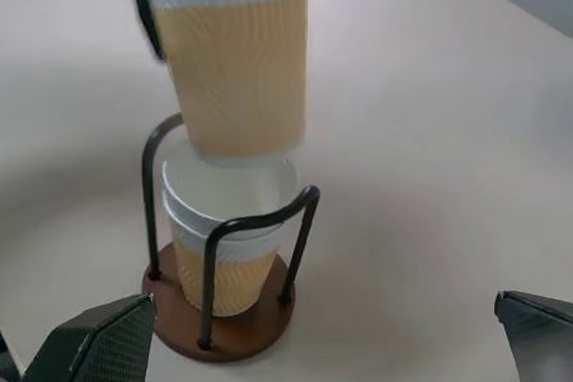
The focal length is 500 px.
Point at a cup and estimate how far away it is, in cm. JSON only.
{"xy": [230, 14], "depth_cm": 16.9}
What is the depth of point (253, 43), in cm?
17.9
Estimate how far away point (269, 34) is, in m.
0.18
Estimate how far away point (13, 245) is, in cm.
34.8
